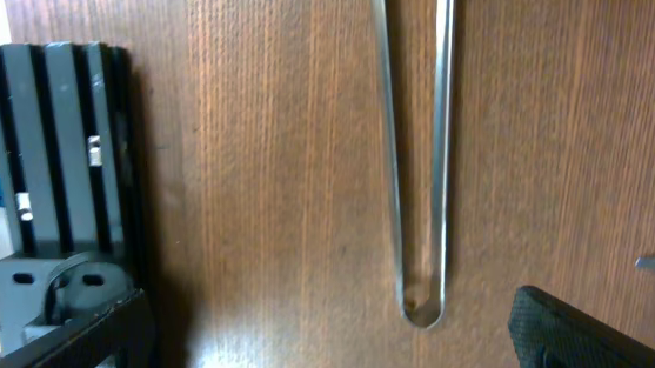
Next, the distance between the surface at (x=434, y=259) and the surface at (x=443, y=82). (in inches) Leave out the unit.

3.6

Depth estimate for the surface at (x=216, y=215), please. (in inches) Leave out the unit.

8.1

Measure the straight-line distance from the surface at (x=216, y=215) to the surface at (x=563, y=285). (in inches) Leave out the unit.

7.5

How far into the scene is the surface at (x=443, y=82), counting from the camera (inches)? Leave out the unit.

7.2

